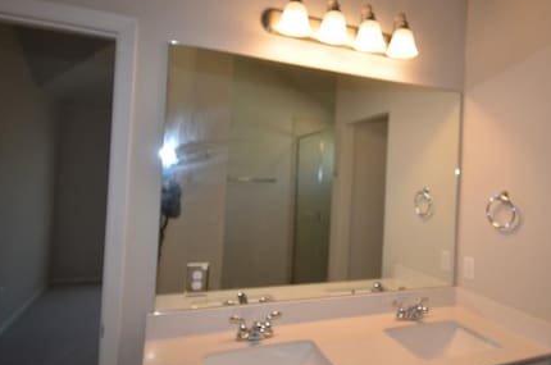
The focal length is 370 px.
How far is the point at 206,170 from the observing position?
59.5 inches

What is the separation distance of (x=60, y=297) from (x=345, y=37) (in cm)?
427

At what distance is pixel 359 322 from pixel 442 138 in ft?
3.19

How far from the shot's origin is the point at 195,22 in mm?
1416

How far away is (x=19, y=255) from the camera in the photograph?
3720 millimetres

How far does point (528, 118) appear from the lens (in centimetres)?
141

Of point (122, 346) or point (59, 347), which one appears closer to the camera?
point (122, 346)

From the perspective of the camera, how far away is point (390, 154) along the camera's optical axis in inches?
73.4

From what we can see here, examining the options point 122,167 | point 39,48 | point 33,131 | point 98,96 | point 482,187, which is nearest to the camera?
point 122,167

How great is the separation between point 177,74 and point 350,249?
109cm

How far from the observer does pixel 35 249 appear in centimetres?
416

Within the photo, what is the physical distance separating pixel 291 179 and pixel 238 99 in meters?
0.42

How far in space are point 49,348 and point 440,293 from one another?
2.92 metres

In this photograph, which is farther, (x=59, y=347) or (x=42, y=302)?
(x=42, y=302)

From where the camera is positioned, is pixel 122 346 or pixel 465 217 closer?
pixel 122 346

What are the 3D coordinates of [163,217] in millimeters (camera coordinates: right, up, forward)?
(-397, -123, 1430)

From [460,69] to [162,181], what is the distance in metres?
1.47

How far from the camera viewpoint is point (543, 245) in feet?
4.39

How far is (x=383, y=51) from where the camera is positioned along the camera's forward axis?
1601mm

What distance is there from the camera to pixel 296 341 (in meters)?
1.37

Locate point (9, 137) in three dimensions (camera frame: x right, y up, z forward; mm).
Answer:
(-2047, 359, 3198)

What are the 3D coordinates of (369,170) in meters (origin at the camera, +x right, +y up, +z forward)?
(0.48, 0.06, 1.85)

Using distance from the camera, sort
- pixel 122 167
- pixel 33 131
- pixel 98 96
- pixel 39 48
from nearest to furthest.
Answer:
pixel 122 167
pixel 39 48
pixel 33 131
pixel 98 96
